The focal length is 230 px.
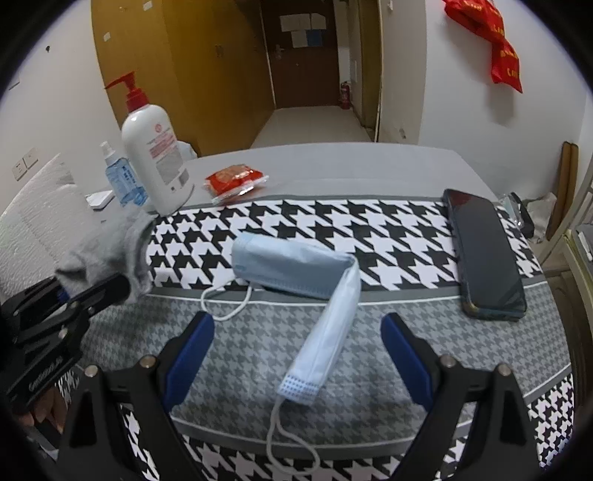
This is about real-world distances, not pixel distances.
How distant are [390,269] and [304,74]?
3.655 meters

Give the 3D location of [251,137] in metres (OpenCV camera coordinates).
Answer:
(-0.486, -1.210, 2.145)

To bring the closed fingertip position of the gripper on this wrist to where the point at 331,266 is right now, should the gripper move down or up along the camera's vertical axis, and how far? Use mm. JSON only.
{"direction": "up", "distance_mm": 28}

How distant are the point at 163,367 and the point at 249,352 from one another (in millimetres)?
86

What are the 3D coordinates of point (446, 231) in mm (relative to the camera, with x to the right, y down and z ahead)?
(155, -21, 199)

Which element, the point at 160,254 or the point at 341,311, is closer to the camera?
the point at 341,311

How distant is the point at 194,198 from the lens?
0.927ft

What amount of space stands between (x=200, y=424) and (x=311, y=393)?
8.7cm

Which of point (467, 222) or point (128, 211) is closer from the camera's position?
point (128, 211)

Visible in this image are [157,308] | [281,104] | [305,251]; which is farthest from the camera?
[281,104]

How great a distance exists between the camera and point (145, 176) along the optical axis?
0.215 meters

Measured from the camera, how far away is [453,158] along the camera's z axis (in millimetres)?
300

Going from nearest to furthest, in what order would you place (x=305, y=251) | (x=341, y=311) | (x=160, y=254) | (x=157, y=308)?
(x=341, y=311), (x=305, y=251), (x=157, y=308), (x=160, y=254)

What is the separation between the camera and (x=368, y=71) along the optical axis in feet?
5.776

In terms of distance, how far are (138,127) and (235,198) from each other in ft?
0.499

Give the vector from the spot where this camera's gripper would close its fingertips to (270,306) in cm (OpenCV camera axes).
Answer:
(-2.1, 0.5, 3.9)

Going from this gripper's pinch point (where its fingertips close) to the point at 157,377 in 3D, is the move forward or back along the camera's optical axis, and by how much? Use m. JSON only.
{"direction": "back", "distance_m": 0.068}

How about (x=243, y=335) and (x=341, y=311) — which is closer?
(x=341, y=311)

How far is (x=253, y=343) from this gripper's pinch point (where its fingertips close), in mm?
47

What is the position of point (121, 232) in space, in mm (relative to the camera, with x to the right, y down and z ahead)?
(-118, -13, 119)

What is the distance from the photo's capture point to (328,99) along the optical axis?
9.654 ft

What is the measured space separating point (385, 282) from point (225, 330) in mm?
131

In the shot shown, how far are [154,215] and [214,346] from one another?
22.0 cm

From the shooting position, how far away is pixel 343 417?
0.112m

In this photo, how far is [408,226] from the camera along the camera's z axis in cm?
20.8

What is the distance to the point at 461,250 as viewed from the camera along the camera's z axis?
16.7 centimetres

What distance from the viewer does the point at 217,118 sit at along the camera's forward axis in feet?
4.577
